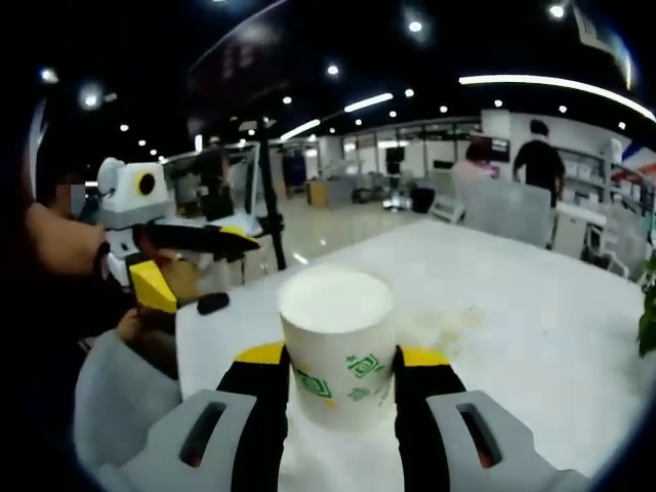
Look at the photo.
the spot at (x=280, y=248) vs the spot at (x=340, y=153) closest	the spot at (x=280, y=248)
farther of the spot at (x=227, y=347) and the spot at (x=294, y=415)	the spot at (x=227, y=347)
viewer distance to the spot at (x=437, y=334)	0.266 m
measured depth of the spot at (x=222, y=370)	0.305 m
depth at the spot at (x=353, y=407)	0.087 m
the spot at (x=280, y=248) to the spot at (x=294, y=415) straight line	0.628 m
